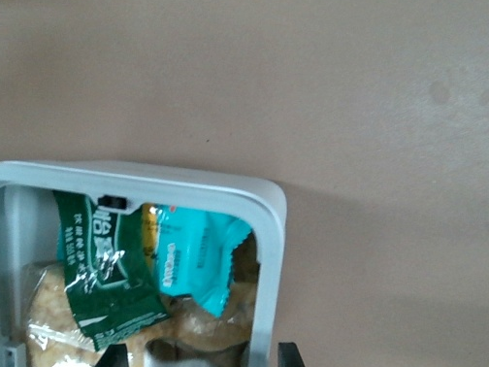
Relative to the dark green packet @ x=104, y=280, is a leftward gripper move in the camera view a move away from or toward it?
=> toward
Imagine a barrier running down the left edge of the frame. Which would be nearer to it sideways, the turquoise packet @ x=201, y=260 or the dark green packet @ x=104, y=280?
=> the dark green packet
